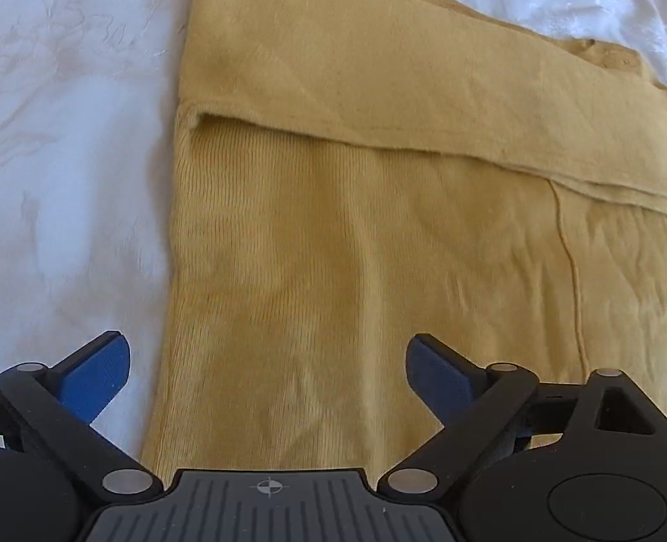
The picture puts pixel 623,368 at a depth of 21.9 cm.
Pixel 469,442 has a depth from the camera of 7.5 cm.
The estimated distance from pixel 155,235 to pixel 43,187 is 5.4 cm.
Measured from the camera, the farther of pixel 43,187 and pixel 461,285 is pixel 461,285.
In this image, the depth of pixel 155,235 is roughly 18.5 cm.
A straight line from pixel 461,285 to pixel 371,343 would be 5.2 cm long.
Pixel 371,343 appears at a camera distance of 19.1 cm.
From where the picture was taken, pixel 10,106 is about 17.8 cm away.
